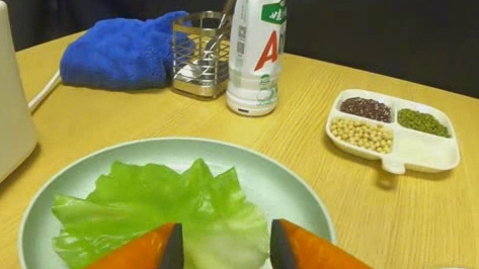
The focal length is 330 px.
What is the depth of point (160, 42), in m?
0.448
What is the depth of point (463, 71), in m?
0.478
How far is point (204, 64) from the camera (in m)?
0.427
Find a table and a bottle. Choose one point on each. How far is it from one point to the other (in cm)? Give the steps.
Table: at (100, 124), depth ~ 36.2 cm
Bottle: at (255, 38), depth ~ 35.6 cm
Gap across the image ~ 20.9 cm
Depth gap = 36.2 - 35.6 = 0.6 cm
Straight-line distance = sqrt(gap across the image**2 + depth gap**2) = sqrt(20.9**2 + 0.6**2) = 20.9 cm
